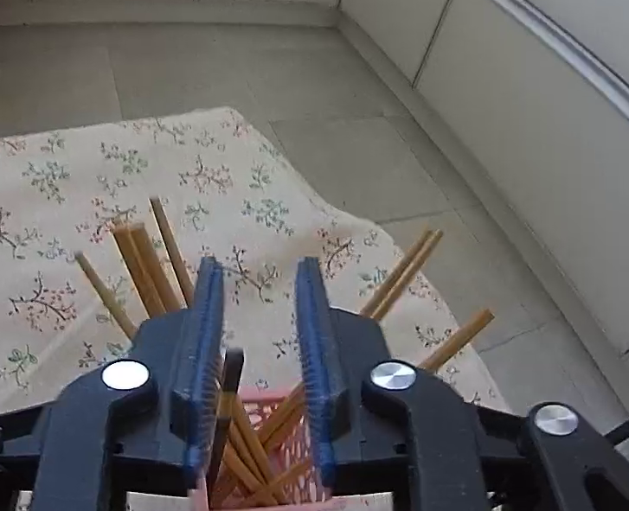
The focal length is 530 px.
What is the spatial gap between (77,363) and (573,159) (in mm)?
794

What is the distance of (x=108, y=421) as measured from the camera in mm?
74

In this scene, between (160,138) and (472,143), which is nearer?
(160,138)

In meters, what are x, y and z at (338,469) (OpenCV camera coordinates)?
(0.004, 0.032, 0.074)

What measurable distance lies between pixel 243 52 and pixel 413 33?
0.416m

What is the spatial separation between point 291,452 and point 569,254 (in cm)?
71.4

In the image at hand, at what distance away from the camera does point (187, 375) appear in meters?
0.088

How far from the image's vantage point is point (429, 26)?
105.9 centimetres

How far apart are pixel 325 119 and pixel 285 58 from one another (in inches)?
9.84

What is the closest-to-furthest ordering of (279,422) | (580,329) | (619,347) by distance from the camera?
1. (279,422)
2. (619,347)
3. (580,329)

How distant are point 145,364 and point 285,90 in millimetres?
1140

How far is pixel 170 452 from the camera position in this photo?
74 mm

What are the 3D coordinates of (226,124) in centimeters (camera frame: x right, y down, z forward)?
(-10.0, -14.8, 58.8)

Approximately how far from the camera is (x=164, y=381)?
0.290ft

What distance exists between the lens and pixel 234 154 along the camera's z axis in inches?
22.18

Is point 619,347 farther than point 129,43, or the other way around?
point 129,43

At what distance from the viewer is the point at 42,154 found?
1.553 feet

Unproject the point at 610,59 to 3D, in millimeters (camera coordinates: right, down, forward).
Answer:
(475, -280, 706)

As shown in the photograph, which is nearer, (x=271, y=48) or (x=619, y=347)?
(x=619, y=347)

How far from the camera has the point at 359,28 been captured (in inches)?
51.13

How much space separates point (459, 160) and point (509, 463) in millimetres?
1095

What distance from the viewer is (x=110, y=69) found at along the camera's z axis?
1.035m

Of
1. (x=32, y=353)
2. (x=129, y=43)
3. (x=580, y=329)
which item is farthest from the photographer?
(x=129, y=43)
